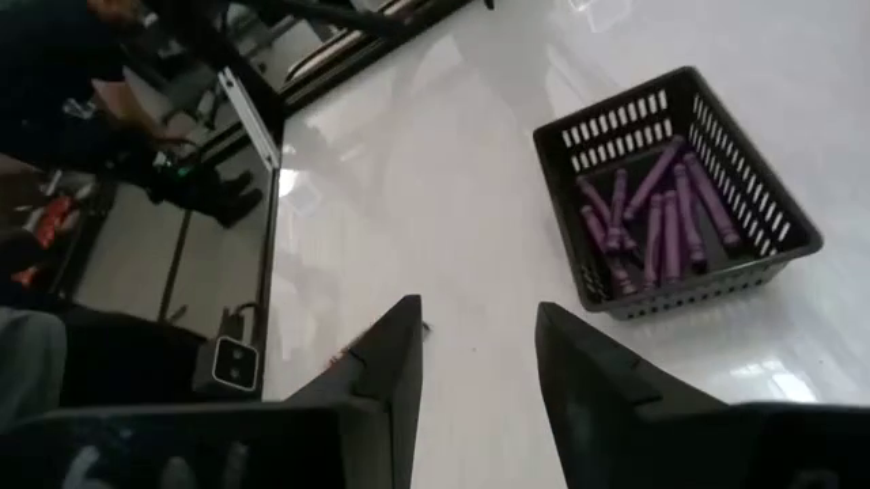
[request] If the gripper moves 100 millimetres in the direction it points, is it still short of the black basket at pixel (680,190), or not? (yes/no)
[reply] Yes.
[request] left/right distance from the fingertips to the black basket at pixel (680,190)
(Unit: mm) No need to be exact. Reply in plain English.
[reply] Seen from the wrist camera, the black basket at pixel (680,190) is offset from the fingertips by 152 millimetres right.
